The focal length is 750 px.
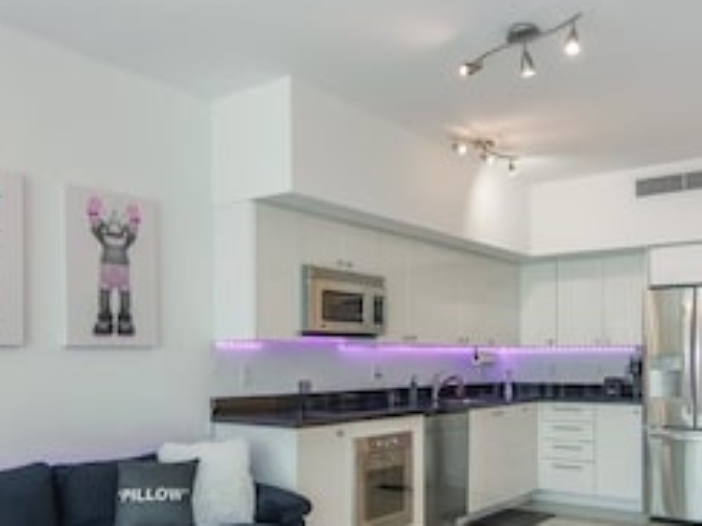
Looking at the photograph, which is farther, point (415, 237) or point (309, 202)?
point (415, 237)

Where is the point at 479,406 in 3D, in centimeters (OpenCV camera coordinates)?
(100, 113, 563)

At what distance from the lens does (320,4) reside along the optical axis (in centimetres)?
341

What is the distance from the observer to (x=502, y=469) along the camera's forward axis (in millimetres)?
5824

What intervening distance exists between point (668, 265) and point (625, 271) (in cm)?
56

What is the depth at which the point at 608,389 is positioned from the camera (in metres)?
6.46

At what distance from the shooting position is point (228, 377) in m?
4.50

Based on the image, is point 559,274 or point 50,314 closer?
point 50,314

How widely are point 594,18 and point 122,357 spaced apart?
9.31 feet

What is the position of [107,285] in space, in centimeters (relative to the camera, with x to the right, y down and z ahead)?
(-123, 15, 397)

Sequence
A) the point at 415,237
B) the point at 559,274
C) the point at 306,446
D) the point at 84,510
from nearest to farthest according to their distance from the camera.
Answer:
the point at 84,510
the point at 306,446
the point at 415,237
the point at 559,274

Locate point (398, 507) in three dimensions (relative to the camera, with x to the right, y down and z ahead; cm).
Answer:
(32, 162, 476)

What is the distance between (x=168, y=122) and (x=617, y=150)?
3112mm

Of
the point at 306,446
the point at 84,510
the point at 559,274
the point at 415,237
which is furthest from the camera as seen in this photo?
the point at 559,274

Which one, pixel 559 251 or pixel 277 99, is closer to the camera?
pixel 277 99

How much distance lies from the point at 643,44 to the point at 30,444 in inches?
137

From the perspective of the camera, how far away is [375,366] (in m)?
5.57

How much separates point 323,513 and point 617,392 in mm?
3296

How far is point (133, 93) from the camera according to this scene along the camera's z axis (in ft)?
13.9

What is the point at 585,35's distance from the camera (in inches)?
143

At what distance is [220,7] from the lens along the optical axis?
3466mm

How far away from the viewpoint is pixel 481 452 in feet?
18.4

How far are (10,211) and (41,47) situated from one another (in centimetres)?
84
